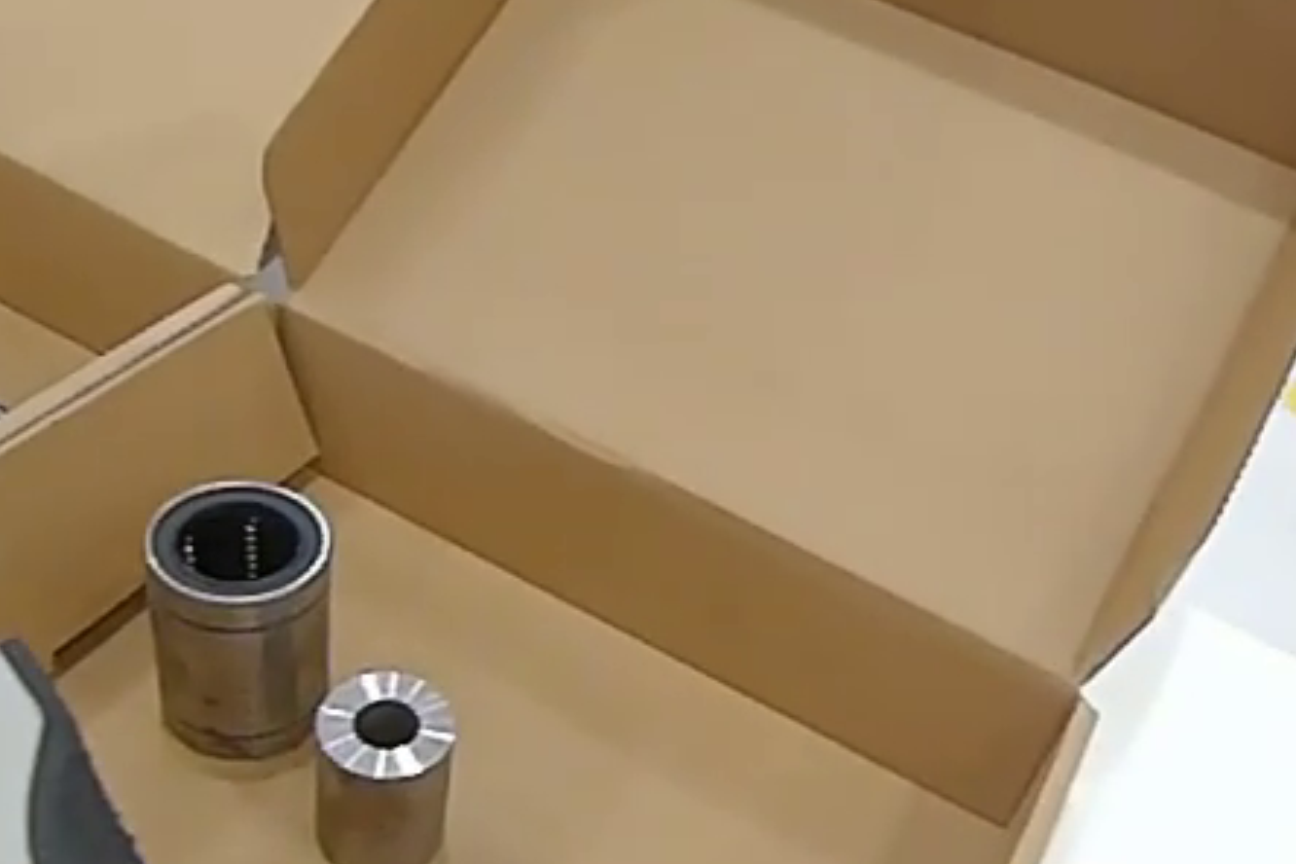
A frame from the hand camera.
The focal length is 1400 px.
If you stood behind the camera looking the way it points, which hand would be on the side of the short metal tube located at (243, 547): left or right?
left

Would cropping away the left half of this picture keep the short metal tube in view?
no

